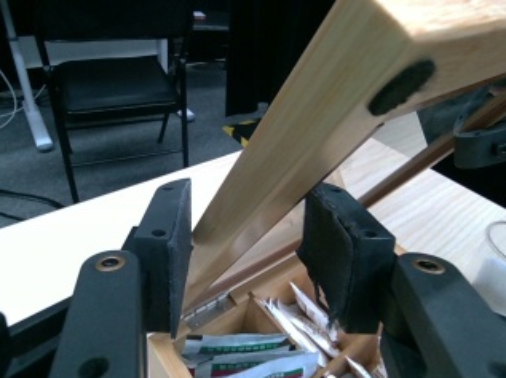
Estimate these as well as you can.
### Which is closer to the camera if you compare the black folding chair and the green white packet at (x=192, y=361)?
green white packet

